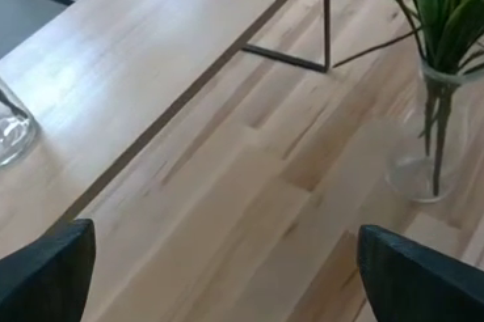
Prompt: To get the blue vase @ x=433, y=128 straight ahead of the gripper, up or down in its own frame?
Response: down

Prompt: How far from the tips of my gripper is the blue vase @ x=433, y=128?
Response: around 286 mm

